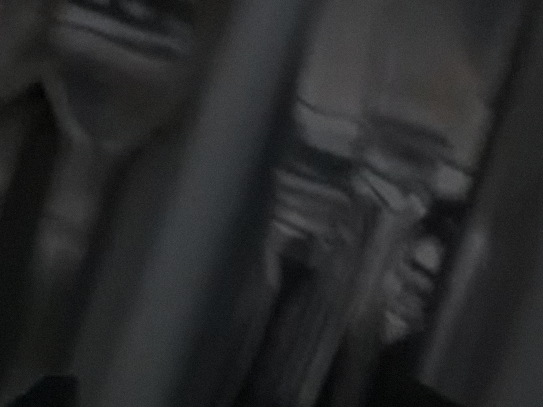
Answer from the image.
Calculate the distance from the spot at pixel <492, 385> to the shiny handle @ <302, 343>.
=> approx. 2.9cm
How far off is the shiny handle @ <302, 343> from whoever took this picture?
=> approx. 13.1cm
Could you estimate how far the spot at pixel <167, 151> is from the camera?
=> approx. 13.2cm
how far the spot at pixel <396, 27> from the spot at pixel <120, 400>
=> approx. 7.0cm
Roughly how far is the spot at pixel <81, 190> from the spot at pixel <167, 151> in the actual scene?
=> approx. 1.5cm
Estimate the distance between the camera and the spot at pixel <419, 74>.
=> approx. 13.4cm
